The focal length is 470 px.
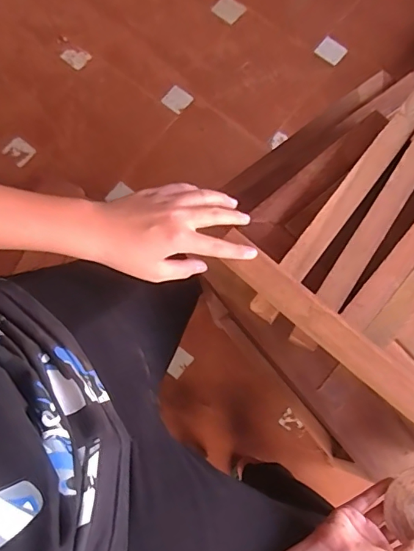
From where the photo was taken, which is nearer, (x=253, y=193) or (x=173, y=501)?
(x=173, y=501)

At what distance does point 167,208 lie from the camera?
1.567ft

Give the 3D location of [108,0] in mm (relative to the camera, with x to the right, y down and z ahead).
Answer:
(-278, -784, 1513)

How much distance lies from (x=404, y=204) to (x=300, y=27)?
105.2 cm

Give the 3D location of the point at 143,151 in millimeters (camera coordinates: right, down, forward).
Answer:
(-167, -324, 1345)

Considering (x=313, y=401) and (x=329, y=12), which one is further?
(x=329, y=12)

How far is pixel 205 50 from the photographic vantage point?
1384 millimetres

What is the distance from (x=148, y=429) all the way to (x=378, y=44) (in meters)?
1.296

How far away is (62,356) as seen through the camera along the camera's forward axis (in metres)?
0.400

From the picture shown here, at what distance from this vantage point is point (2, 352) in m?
0.337

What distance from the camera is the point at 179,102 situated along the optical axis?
133.6 cm

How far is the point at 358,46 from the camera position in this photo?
135.2cm

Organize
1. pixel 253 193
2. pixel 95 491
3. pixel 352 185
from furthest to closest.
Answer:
pixel 253 193 → pixel 352 185 → pixel 95 491

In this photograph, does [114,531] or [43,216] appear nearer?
[114,531]

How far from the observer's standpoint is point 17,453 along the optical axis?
0.297 meters

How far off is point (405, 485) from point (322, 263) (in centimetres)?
26.4

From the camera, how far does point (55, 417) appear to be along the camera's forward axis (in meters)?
0.331

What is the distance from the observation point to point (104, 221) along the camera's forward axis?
461mm

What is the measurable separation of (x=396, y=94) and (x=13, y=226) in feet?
1.838

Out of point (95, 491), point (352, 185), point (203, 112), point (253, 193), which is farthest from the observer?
point (203, 112)

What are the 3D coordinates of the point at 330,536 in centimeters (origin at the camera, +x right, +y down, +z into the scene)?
(11.9, 25.3, 41.6)

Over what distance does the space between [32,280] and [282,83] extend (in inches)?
40.83

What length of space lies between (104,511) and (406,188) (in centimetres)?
47.2
